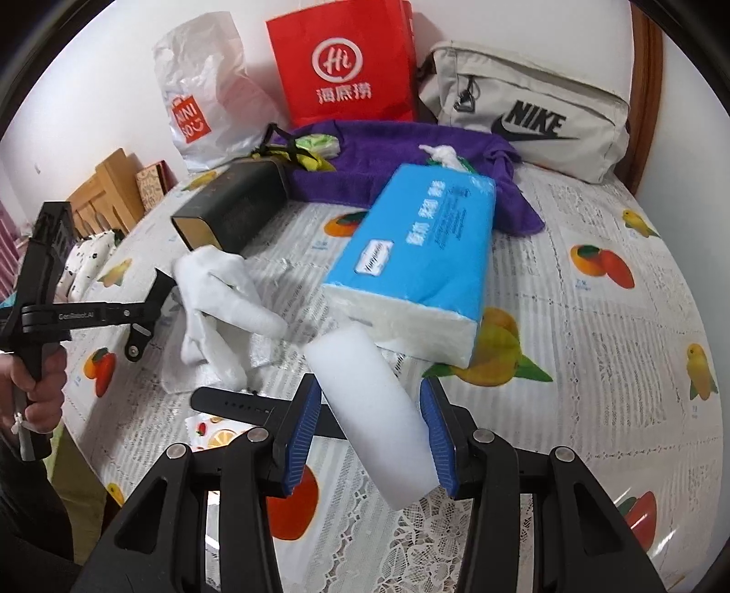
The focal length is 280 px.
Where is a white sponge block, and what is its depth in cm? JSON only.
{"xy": [370, 411], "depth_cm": 10.4}
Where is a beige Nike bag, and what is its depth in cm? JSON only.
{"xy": [525, 105], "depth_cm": 28.0}
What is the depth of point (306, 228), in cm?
28.2
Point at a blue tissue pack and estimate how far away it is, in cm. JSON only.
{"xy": [420, 247], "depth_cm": 15.7}
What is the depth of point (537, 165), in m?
0.35
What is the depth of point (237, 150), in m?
0.42
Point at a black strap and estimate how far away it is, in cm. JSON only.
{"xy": [237, 404], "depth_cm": 16.8}
